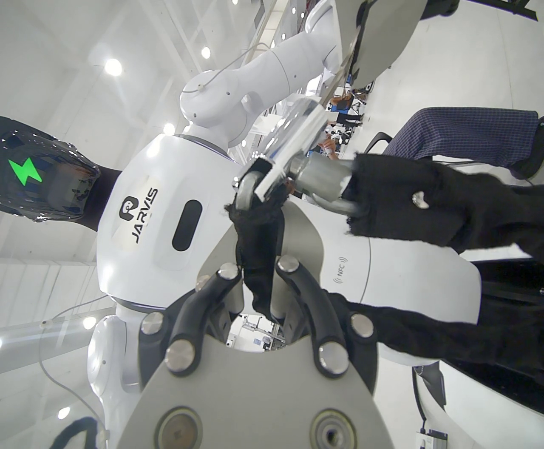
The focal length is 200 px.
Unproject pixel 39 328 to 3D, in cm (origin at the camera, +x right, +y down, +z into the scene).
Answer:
(-337.0, 165.9, 285.9)

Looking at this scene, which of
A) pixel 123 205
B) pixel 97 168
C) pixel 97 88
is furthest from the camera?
pixel 97 88

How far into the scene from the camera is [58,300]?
293.9 centimetres

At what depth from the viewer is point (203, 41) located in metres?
4.190

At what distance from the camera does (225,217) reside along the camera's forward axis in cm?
28.9

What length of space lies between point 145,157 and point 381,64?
1.042 ft

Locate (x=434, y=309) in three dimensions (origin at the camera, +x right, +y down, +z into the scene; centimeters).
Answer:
(25.2, 13.1, 27.8)

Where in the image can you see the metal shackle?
[245,194]

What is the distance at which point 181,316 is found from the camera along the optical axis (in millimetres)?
70

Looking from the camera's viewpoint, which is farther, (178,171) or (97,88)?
(97,88)

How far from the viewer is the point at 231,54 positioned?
16.397ft

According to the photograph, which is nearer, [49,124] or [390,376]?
[390,376]

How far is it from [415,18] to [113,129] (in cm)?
429.6

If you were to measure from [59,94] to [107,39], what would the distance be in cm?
109.1

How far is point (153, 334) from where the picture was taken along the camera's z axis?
0.068 m

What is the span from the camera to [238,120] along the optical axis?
1.316 feet

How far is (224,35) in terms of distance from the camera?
15.033 feet

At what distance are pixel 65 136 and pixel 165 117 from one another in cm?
172.0
